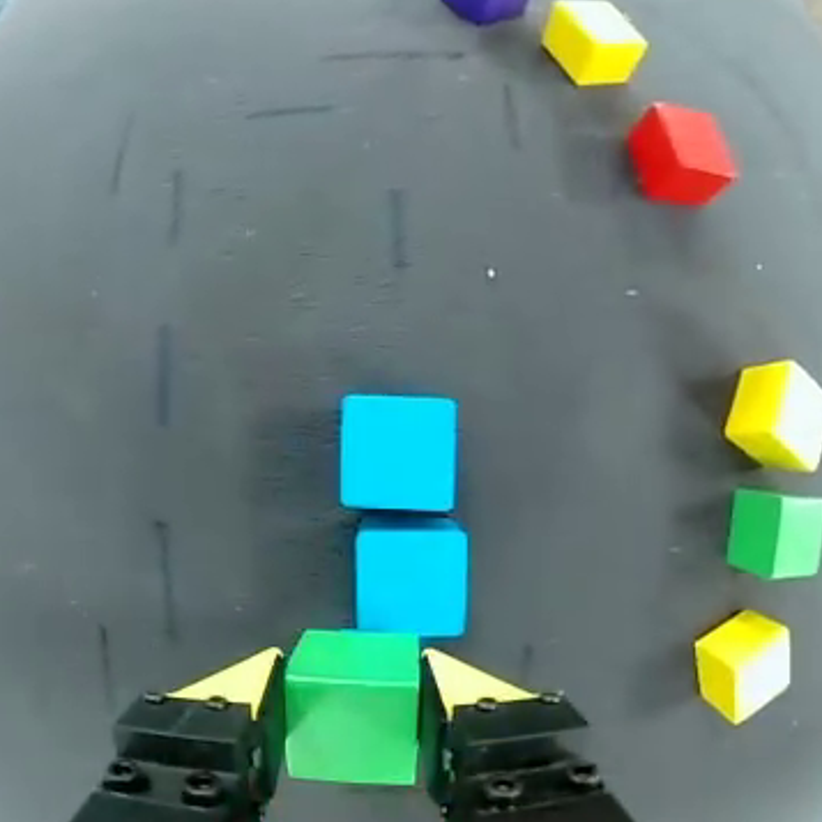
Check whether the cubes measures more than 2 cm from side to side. yes
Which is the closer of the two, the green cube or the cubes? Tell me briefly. The green cube, it seems.
